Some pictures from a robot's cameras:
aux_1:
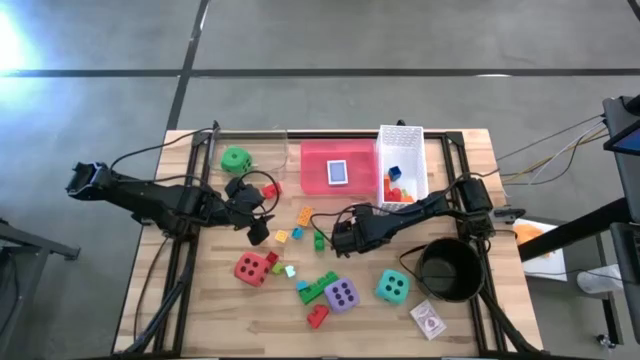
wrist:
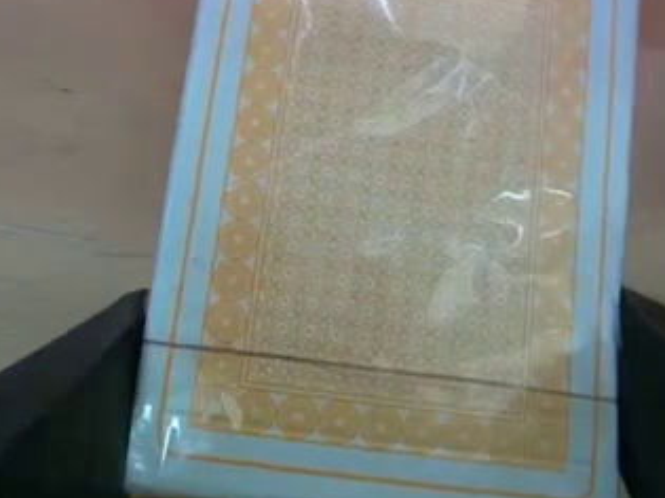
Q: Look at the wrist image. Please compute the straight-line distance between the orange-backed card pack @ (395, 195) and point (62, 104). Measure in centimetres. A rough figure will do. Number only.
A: 6
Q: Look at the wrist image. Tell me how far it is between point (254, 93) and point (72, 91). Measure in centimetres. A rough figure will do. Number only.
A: 4
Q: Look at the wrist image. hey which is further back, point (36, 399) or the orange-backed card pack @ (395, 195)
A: orange-backed card pack @ (395, 195)
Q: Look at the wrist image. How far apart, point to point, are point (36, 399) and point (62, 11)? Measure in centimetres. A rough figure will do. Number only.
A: 7
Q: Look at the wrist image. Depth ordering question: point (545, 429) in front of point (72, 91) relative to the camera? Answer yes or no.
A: Yes.
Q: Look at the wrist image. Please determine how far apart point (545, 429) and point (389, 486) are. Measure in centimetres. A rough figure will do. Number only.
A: 2
